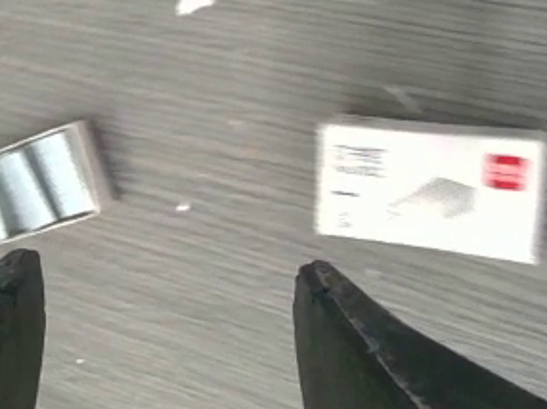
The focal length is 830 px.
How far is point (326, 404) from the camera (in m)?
0.111
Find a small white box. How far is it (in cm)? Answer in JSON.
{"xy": [427, 186], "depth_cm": 20.5}
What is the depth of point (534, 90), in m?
0.203
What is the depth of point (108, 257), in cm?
27.8
